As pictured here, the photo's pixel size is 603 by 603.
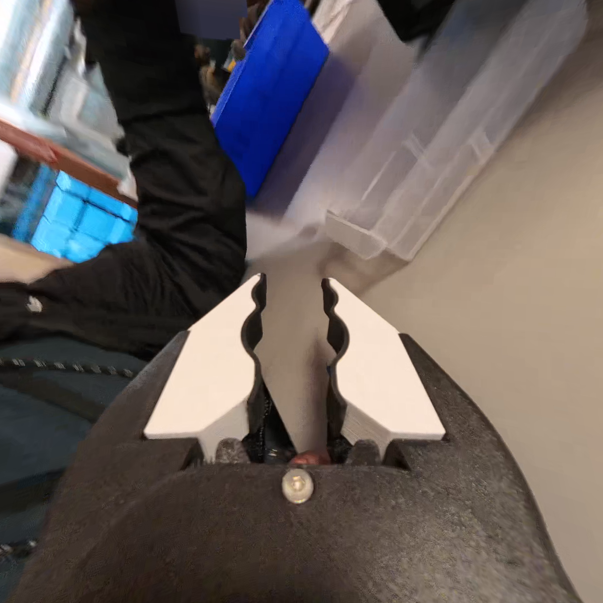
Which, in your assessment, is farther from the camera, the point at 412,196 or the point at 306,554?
the point at 412,196

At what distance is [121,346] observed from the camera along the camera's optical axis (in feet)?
0.868

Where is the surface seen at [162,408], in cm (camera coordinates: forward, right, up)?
(6.7, -3.6, -2.7)

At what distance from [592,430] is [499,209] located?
0.100 m

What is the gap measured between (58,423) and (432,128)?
322 millimetres

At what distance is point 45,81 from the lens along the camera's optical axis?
3684 mm

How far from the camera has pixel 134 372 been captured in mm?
246

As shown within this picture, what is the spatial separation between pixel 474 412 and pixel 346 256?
15.7 centimetres

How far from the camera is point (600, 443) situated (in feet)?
0.275

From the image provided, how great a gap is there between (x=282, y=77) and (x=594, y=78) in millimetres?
412

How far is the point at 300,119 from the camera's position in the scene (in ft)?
1.411

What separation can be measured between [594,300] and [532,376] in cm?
3.4

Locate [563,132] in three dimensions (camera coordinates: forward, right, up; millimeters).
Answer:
(125, 121, 78)

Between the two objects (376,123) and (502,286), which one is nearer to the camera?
(502,286)

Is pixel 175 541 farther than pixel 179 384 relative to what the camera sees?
No

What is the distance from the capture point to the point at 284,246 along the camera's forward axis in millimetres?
303

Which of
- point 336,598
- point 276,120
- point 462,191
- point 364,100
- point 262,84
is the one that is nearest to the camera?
point 336,598

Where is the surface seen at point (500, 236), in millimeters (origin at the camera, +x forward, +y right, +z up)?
(129, 96, 32)

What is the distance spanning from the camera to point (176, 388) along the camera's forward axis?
0.238ft

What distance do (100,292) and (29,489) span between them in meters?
0.194

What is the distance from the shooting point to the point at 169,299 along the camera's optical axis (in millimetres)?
313

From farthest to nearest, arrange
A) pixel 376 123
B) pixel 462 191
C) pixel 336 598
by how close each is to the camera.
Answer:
pixel 376 123 → pixel 462 191 → pixel 336 598

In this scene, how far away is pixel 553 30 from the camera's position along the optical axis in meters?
0.126
